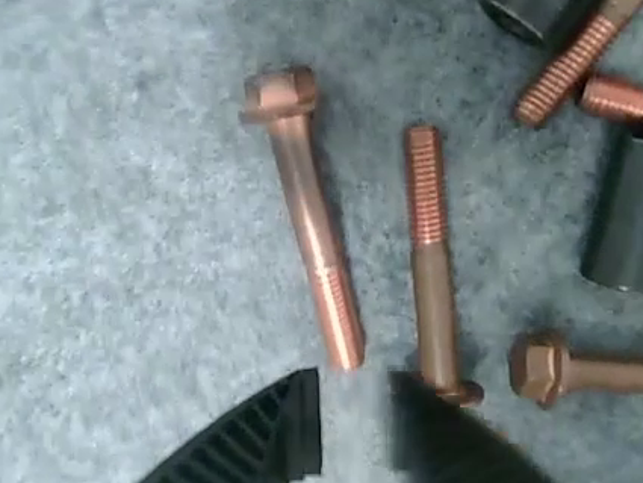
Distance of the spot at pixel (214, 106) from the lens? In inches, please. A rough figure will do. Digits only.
7
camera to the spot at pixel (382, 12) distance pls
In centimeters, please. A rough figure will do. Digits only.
16
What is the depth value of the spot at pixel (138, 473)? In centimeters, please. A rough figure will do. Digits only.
19
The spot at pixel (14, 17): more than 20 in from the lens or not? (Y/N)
N
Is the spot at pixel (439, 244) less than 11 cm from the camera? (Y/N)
N
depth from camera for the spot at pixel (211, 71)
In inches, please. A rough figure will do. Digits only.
6
